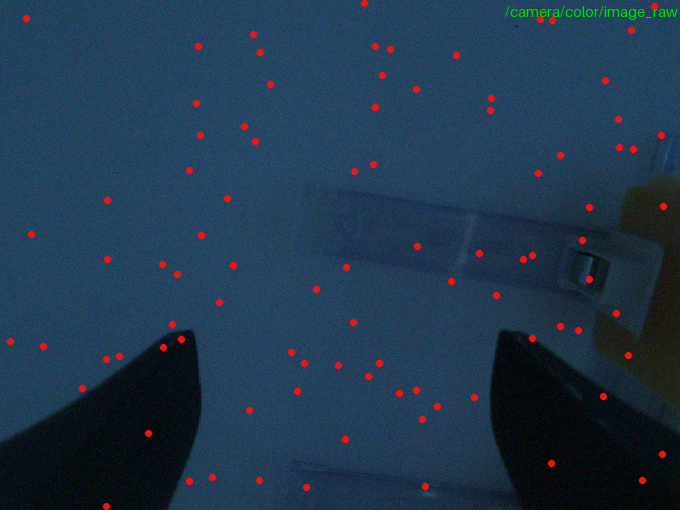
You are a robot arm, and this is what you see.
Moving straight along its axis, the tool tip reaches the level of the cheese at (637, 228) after 0.12 m.
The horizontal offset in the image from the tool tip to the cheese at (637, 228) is 0.13 m right.
